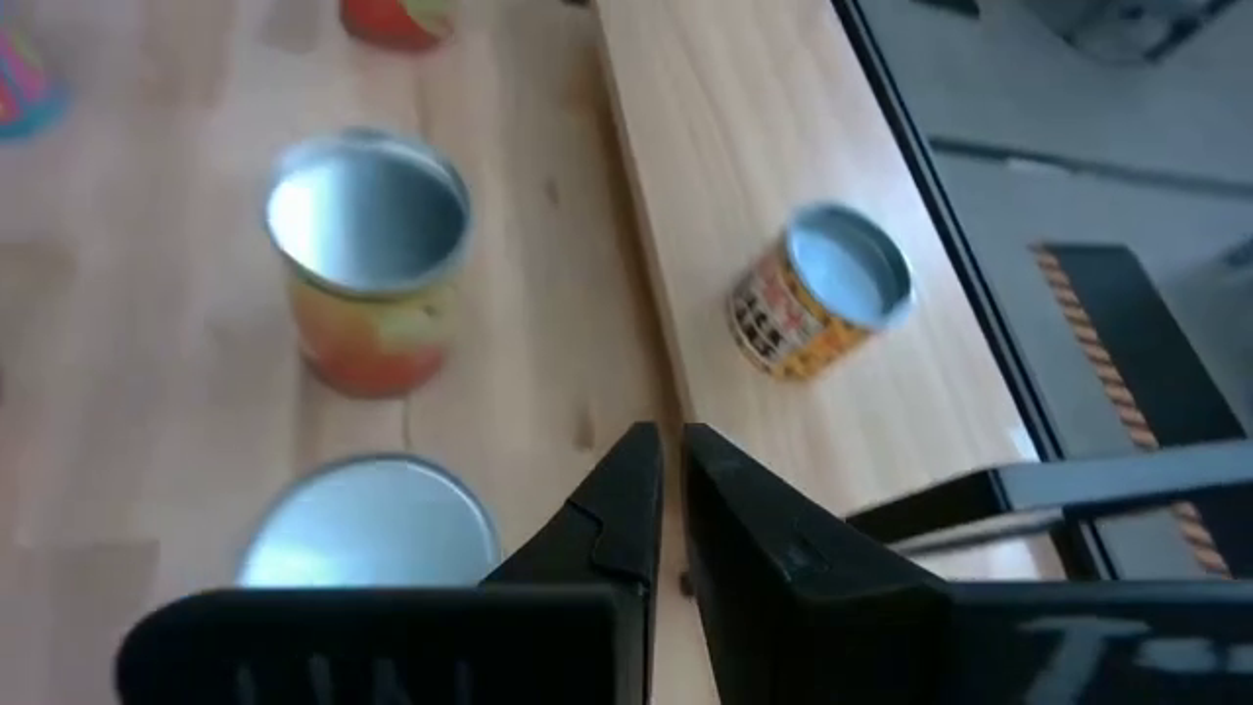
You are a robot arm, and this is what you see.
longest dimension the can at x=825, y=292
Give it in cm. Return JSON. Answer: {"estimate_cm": 8.1}
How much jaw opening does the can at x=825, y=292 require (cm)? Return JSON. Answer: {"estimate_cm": 5.5}
